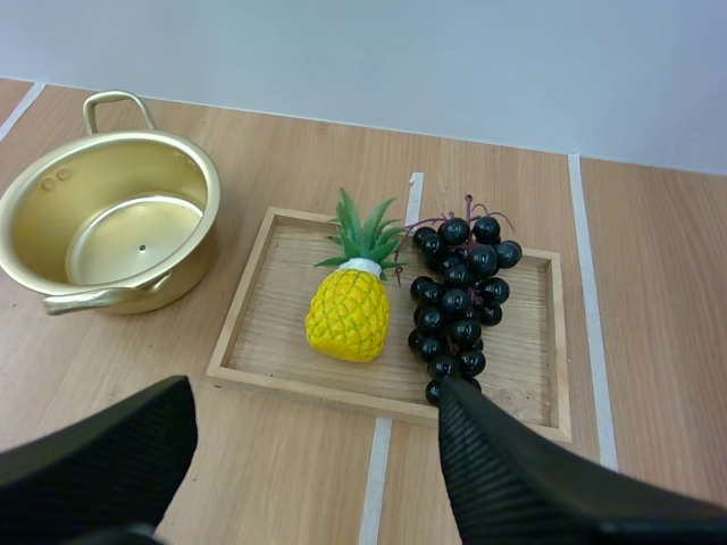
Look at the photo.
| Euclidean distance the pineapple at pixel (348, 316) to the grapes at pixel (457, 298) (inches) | 3.1 |
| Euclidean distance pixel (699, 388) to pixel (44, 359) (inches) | 20.5 |
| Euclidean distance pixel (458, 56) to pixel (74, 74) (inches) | 16.9 |
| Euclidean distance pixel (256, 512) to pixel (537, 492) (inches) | 11.2 |
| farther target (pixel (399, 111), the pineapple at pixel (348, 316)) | pixel (399, 111) |
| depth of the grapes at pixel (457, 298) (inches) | 12.4 |
